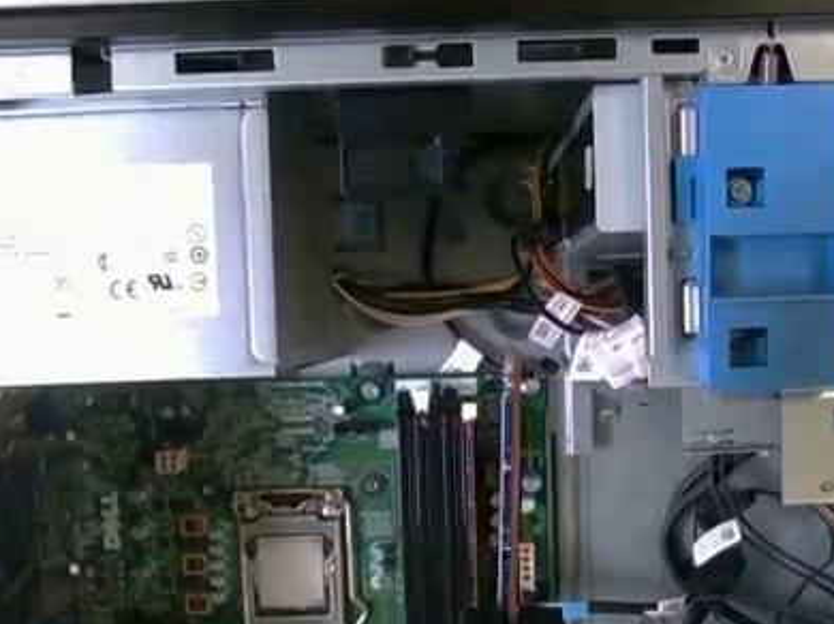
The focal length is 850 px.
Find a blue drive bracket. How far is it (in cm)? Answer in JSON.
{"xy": [764, 169], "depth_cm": 22.5}
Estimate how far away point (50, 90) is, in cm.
22.6
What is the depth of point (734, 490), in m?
0.403
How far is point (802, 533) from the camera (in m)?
0.401
